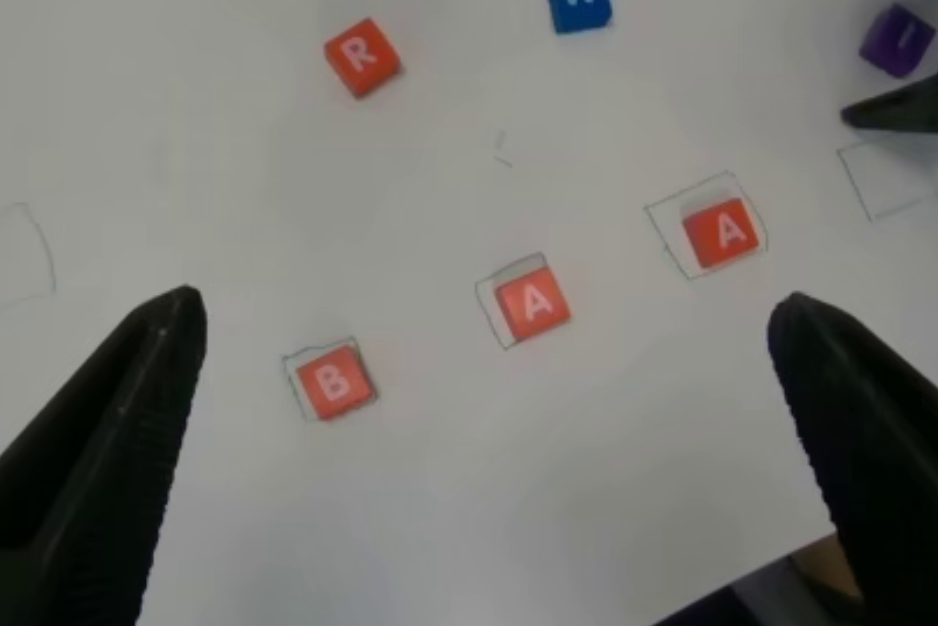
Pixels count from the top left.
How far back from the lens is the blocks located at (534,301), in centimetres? It's roughly 39.8 centimetres from the lens.
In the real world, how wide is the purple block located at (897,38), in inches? About 1.3 inches.
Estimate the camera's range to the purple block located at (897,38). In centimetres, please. Its depth is about 43.0 centimetres.
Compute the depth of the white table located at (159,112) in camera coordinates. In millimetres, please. Estimated at 403 millimetres.
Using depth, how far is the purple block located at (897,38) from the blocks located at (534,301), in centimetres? Somewhere around 26.7 centimetres.
